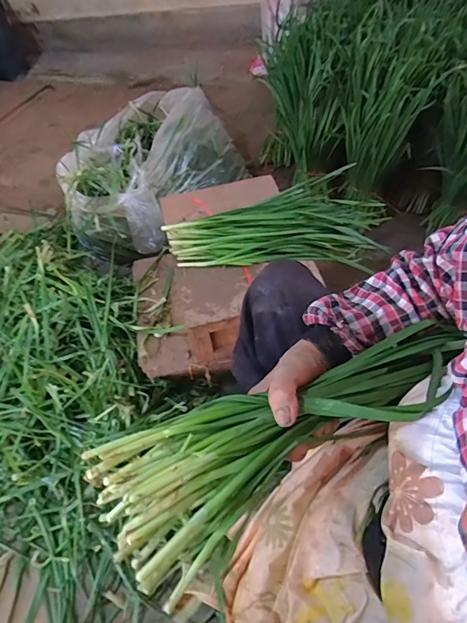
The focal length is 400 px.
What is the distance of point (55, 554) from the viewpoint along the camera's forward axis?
0.738 meters

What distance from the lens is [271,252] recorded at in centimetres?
76.8

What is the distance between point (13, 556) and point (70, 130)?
1.357 m

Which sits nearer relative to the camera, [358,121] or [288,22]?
[358,121]

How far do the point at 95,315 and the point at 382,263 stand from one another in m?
0.748

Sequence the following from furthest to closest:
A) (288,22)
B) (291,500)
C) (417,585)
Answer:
(288,22)
(291,500)
(417,585)

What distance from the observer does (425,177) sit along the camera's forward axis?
106.6 centimetres

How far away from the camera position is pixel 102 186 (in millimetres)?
944

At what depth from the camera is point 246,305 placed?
58.1 centimetres

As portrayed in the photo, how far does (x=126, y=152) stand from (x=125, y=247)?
0.826 ft

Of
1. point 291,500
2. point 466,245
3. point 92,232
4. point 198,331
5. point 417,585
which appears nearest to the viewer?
point 417,585

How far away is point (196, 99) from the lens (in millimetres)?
1168

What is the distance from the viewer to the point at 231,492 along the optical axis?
12.42 inches

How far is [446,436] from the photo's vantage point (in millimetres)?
293

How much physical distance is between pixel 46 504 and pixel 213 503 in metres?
0.629

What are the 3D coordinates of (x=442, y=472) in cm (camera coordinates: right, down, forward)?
(14.7, 11.3, 28.0)

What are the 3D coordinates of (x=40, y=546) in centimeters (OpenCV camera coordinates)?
(-36.2, 44.0, 74.7)

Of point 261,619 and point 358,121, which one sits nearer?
point 261,619

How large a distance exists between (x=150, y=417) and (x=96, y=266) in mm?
528

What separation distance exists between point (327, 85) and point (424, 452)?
0.948 metres

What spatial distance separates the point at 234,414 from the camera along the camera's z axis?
1.114 feet

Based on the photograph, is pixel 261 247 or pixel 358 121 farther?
pixel 358 121

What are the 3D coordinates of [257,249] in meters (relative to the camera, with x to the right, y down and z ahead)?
(0.047, -0.119, 0.766)
